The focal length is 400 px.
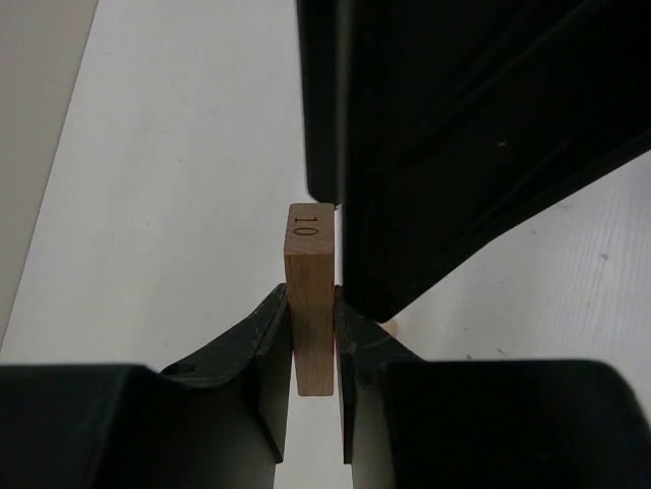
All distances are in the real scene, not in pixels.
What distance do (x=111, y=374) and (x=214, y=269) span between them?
1.257ft

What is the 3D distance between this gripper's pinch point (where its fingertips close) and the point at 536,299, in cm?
27.1

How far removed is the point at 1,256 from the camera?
0.417 metres

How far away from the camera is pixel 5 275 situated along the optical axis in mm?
426

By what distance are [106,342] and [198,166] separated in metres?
0.211

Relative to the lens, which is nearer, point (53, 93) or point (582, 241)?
point (582, 241)

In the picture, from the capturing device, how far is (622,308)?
33.1 centimetres

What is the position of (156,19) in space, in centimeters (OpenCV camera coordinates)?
(-19.6, -26.2, 44.8)

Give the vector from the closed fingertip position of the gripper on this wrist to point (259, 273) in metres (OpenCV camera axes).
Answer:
(-0.062, 0.007, 0.244)

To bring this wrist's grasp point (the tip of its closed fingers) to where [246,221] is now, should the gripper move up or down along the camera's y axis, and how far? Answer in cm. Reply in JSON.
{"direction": "up", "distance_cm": 4.5}

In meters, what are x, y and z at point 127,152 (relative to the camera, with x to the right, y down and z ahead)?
(-0.222, -0.108, 0.437)

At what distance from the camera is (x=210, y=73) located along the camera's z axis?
0.428m

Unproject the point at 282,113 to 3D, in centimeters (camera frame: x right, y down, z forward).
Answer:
(-4.7, -14.0, 40.7)

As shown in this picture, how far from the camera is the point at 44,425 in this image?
1.20 inches

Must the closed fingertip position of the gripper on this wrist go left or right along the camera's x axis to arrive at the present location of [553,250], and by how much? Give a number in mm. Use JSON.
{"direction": "right", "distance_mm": 203}

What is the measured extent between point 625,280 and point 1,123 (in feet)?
1.949

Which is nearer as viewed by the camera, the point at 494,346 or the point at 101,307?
the point at 494,346

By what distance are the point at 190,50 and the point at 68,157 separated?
0.607 ft

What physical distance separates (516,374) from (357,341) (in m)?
0.059

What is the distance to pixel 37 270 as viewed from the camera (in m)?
0.443

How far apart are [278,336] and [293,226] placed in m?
0.038

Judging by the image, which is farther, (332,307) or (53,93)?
(53,93)

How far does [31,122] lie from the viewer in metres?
0.417

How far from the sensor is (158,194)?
0.424m

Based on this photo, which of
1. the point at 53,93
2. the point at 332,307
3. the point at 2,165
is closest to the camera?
the point at 332,307

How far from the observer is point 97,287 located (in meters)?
0.427

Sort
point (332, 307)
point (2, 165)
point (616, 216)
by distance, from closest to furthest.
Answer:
point (332, 307), point (616, 216), point (2, 165)
